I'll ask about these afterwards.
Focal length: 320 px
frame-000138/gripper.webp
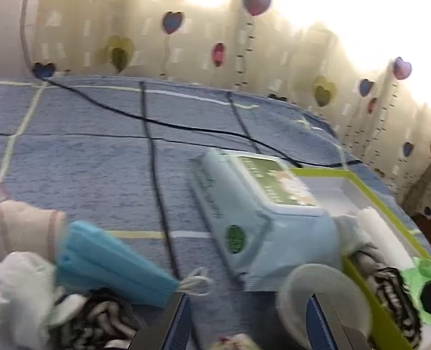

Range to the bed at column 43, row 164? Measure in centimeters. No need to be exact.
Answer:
30 centimetres
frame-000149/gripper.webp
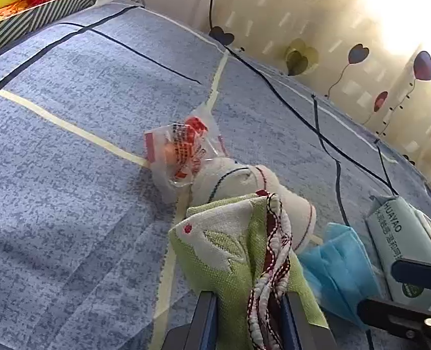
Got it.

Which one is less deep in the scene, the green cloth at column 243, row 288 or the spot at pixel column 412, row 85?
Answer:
The green cloth at column 243, row 288
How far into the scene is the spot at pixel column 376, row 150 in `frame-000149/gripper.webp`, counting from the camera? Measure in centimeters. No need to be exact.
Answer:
54 centimetres
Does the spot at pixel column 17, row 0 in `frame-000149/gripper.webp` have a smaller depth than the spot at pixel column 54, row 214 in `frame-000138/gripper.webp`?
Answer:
No
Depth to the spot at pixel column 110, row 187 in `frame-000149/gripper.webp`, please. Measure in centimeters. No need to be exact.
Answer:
19 centimetres
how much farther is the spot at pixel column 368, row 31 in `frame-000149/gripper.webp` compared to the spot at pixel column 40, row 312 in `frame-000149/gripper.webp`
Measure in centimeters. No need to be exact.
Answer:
37 centimetres
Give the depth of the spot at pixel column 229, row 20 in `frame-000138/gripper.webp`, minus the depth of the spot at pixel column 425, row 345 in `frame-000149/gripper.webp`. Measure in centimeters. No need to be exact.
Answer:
46 centimetres
